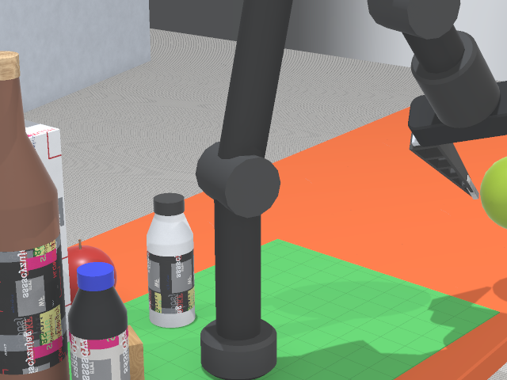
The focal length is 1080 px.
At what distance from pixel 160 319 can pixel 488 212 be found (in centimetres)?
34.9

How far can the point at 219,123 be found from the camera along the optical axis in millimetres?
4851

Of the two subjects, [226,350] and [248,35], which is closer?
[248,35]

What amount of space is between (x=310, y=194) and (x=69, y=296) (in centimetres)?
49.7

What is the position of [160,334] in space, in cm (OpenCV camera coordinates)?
(-9.1, 14.1, 105.4)

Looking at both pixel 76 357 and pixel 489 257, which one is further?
pixel 489 257

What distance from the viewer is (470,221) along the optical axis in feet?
4.421

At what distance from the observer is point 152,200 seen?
3.879 meters

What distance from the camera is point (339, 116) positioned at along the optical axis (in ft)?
16.232

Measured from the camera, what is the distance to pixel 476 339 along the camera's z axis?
1045mm

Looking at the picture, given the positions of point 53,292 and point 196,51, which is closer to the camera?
point 53,292

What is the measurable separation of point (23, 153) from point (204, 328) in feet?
0.804

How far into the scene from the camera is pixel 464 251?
1255 millimetres

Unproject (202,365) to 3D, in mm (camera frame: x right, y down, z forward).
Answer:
(-46, 159, 984)

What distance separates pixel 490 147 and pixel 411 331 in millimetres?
653

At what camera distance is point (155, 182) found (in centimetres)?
407.1

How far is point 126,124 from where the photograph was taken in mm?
4830
